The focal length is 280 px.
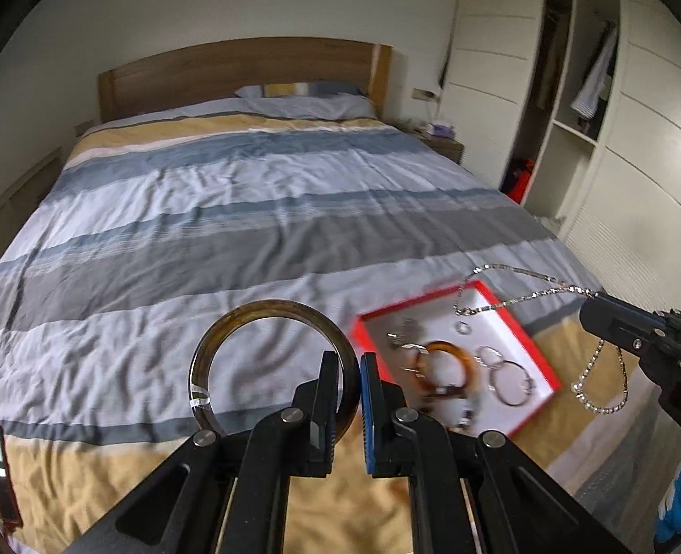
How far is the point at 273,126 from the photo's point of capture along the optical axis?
1125mm

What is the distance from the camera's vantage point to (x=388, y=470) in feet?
0.206

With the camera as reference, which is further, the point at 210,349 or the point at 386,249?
the point at 386,249

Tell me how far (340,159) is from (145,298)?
0.673 meters

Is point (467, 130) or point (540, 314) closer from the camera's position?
point (540, 314)

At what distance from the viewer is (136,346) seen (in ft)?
0.943

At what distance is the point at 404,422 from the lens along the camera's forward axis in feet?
0.240

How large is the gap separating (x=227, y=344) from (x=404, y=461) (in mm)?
297

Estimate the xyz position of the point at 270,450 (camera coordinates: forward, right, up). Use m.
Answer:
(0.062, -0.019, -0.045)

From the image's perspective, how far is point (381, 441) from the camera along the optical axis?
0.069m

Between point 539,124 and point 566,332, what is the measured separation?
1.534m

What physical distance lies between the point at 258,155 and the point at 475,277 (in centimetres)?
73.3

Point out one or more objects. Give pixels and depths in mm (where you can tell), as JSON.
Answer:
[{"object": "red-rimmed white box", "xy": [545, 369], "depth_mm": 284}, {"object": "large bed", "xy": [251, 195], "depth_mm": 602}, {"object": "orange bangle", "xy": [462, 356]}, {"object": "dark amber bangle", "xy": [233, 324]}, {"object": "ring", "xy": [463, 328]}]

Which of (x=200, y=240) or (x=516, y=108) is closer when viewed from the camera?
(x=200, y=240)

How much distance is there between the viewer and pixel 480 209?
647mm

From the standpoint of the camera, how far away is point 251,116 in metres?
1.157

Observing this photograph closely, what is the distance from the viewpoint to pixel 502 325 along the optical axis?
35.3 centimetres

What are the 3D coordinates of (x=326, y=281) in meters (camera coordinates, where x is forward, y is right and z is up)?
(0.412, -0.021, -0.006)
